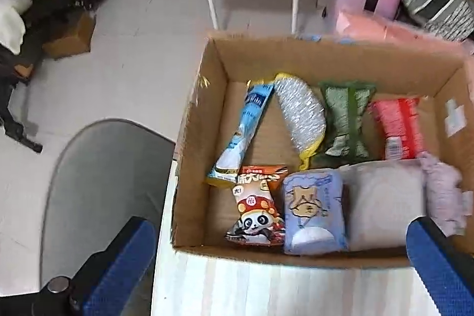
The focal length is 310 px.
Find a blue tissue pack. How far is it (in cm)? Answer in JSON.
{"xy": [313, 212], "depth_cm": 33.6}
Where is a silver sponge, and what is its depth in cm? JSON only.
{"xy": [300, 114], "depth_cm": 39.0}
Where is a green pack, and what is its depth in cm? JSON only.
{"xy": [347, 118], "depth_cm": 37.9}
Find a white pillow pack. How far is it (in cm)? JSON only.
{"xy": [386, 206], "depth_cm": 32.3}
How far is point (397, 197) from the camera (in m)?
0.325
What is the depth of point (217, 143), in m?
0.411
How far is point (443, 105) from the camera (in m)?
0.396
